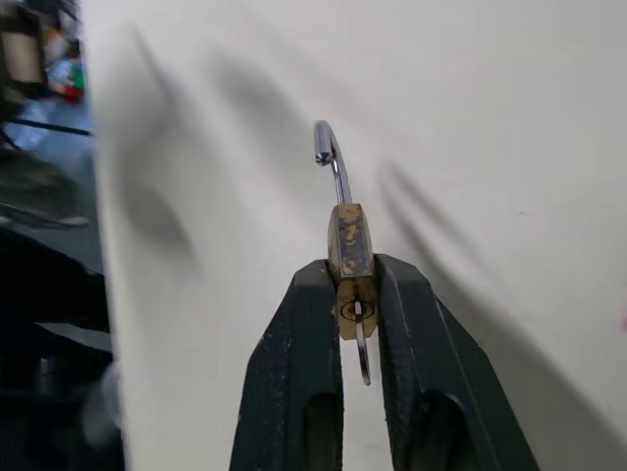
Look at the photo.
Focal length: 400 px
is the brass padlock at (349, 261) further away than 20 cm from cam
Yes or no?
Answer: No.
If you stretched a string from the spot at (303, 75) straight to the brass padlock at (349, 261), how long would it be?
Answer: roughly 11.9 cm
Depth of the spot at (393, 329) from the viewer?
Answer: About 7.2 cm.
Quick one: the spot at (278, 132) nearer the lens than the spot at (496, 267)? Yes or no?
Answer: No.
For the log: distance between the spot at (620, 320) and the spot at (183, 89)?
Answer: Roughly 22.7 cm in a straight line.
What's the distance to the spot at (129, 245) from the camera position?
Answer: Around 19.6 cm.
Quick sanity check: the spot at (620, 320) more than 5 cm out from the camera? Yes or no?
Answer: Yes.
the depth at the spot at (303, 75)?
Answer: About 17.8 cm from the camera.
